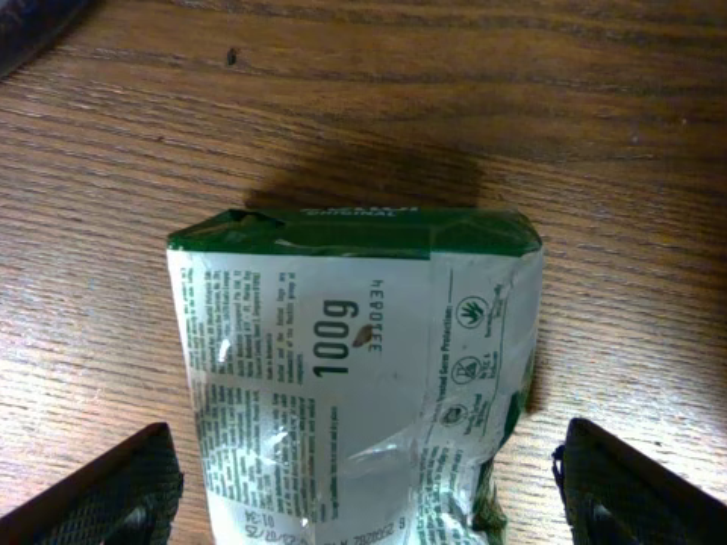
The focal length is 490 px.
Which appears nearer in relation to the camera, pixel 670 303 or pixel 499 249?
pixel 499 249

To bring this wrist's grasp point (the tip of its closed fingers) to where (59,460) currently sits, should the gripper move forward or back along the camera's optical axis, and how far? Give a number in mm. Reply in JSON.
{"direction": "forward", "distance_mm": 21}

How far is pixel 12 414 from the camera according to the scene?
0.113 meters

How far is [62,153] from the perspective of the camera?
0.312 feet

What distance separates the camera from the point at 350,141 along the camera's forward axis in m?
0.091

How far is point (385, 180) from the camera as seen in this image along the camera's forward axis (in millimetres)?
93

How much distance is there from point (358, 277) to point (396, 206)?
31 mm

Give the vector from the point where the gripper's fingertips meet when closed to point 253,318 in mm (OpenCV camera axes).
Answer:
(-17, -27, -24)

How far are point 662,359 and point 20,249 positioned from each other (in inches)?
5.28

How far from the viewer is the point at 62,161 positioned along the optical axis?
95 mm

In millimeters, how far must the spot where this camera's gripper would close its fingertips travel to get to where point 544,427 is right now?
40

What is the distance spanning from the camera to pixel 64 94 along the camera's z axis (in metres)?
0.092

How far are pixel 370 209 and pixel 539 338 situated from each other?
1.77 inches

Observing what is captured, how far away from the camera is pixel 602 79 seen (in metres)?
0.086

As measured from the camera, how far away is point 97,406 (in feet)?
0.364

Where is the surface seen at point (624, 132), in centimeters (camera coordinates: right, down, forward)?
(4.7, -2.5, 8.8)

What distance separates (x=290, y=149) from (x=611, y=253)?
65 millimetres

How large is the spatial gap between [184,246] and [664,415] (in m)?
0.102

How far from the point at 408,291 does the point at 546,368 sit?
0.050 m

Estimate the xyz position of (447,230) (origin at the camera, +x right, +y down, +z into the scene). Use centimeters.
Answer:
(1.2, -0.6, 7.1)

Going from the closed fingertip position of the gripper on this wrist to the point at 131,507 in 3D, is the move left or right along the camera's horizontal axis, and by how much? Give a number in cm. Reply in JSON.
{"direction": "left", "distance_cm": 3.8}

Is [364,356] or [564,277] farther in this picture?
[564,277]

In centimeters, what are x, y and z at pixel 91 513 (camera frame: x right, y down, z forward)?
(-3.8, 3.3, 6.8)

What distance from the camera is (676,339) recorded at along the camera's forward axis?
9.8 centimetres
